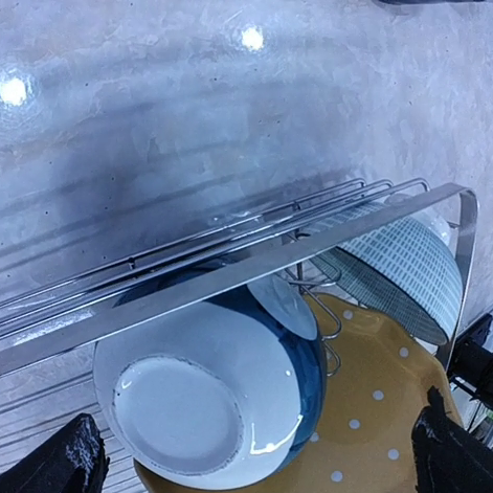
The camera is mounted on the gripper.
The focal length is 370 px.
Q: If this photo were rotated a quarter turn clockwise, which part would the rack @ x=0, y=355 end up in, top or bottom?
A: top
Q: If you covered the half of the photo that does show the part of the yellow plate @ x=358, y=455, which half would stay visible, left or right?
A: left
